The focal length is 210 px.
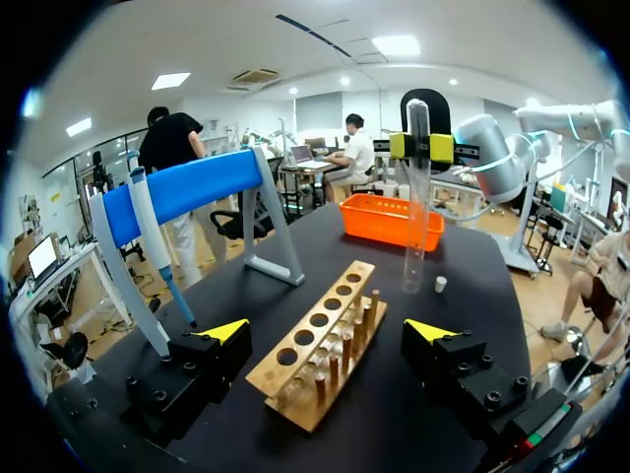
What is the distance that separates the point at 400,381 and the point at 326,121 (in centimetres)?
624.4

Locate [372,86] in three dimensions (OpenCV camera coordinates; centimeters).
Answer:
(114.5, -392.1, 390.9)

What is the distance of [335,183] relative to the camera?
2.592 metres

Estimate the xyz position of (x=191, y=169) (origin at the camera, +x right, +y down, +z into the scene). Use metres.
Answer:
(-0.187, -0.107, 0.234)

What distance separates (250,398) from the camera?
208 mm

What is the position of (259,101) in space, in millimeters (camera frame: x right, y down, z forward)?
(-1792, -3917, 4462)

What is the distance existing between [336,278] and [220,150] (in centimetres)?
493.2

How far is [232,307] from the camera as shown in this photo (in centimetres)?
36.0

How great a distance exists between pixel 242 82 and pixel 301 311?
4.697 meters

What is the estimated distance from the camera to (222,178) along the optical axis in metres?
0.277

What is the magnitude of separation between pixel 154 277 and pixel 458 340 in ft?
8.272

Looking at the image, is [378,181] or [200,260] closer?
[200,260]

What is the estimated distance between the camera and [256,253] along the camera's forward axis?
0.535m

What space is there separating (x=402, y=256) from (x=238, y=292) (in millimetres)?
391

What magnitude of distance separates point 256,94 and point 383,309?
5.407 meters

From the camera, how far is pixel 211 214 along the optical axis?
4.419 feet

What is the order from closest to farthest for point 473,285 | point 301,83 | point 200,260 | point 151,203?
point 151,203 → point 473,285 → point 200,260 → point 301,83

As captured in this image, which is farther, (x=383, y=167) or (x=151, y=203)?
(x=383, y=167)

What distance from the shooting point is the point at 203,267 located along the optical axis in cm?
186.7

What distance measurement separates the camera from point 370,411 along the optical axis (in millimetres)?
193

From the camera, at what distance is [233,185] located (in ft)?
0.964

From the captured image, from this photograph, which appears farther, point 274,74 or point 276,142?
point 274,74

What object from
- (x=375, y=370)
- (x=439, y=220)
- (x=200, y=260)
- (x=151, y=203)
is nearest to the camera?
(x=151, y=203)
